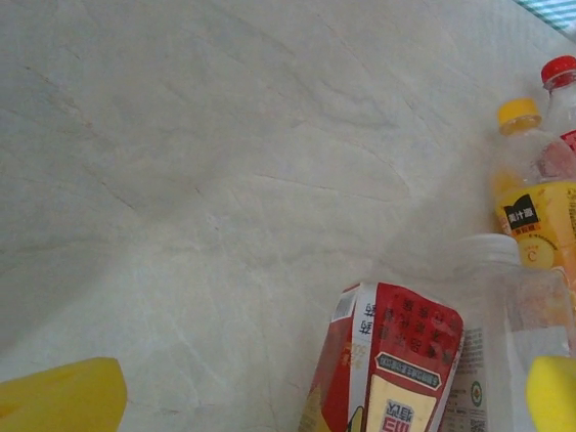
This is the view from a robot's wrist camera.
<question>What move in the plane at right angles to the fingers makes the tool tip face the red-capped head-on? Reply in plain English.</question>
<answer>Shift 21.1 cm right and 4.4 cm up.</answer>
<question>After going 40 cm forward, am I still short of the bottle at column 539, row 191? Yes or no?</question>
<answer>no</answer>
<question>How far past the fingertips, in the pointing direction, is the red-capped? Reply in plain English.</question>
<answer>31.5 cm or so.</answer>
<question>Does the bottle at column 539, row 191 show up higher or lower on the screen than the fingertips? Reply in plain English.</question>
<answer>The bottle at column 539, row 191 is higher in the image.</answer>
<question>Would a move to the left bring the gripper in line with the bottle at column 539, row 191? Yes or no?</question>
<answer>no</answer>
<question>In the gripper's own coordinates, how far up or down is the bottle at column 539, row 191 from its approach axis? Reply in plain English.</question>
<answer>It's 2.9 cm down.</answer>
